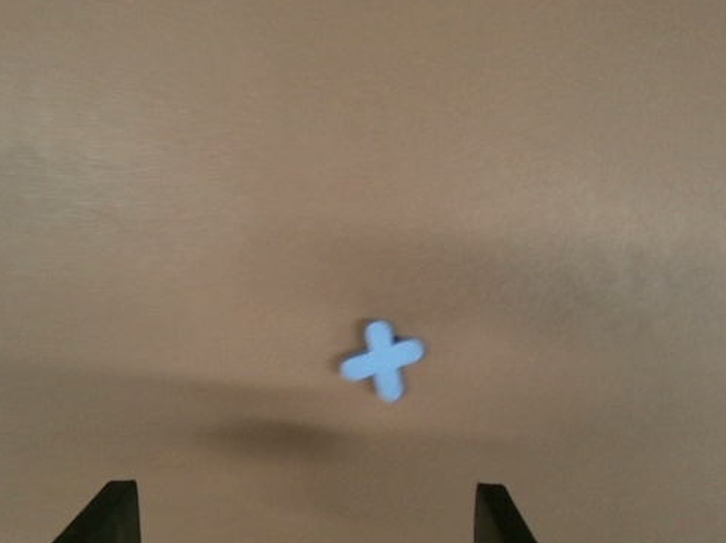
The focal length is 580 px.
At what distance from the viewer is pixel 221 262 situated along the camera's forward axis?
0.21 meters

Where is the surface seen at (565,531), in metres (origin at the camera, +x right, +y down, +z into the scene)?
(0.081, 0.105, 0.228)

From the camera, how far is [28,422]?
20.5 cm

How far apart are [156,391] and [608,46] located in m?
0.21

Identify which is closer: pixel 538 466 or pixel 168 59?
pixel 168 59

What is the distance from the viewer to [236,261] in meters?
0.21

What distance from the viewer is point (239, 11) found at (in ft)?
0.66

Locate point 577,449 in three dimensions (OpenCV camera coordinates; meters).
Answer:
(0.084, 0.070, 0.225)

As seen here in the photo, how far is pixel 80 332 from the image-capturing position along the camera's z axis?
204 millimetres

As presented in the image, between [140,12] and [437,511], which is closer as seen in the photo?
[140,12]

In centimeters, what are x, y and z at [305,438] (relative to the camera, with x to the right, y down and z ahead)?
(-2.2, 6.4, 21.5)

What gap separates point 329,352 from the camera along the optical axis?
0.21 meters

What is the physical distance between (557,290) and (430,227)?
5.5cm

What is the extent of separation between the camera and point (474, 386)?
0.719ft

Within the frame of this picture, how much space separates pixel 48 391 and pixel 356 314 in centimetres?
11.7

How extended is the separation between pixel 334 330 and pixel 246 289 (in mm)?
36

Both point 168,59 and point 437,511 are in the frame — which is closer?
point 168,59

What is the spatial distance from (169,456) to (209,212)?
0.305 ft

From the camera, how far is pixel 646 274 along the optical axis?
0.728ft

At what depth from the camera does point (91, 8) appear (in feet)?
0.65

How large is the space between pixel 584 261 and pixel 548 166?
3.8 cm
